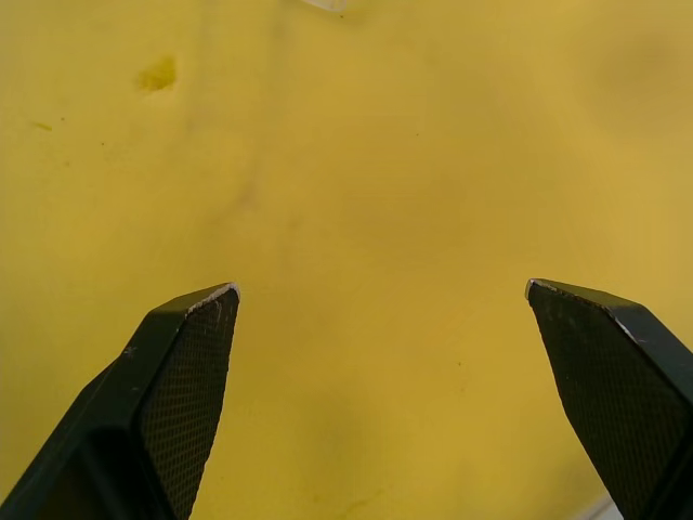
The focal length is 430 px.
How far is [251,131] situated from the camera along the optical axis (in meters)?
0.171

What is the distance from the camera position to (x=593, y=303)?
7.6cm

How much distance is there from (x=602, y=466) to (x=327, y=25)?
188mm

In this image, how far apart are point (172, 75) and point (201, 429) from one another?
0.494 feet

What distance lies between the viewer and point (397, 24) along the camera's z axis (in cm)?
19.0

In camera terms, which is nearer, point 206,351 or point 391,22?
point 206,351

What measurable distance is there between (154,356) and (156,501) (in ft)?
0.068

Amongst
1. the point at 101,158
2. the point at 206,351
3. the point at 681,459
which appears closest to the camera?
the point at 681,459

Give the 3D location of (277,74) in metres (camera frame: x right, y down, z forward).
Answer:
(-0.028, -0.080, 0.179)

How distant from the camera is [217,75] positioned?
175mm

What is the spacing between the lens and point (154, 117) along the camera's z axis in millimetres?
168

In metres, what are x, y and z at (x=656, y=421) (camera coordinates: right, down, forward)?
(0.046, 0.024, 0.061)

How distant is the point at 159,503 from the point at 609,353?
7.6 centimetres

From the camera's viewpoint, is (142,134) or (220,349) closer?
(220,349)

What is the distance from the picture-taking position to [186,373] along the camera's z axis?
2.77 inches

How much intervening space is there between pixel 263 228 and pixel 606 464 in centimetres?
12.7

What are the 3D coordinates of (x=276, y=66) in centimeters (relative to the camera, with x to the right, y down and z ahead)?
(-2.9, -8.3, 18.0)

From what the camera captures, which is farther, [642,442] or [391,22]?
[391,22]

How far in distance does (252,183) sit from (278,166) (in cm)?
1.3

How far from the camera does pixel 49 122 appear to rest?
0.164 meters

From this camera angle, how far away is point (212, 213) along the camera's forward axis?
0.531ft

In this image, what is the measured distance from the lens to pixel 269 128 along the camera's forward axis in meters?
0.173

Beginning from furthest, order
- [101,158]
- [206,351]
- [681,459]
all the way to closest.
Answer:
[101,158], [206,351], [681,459]
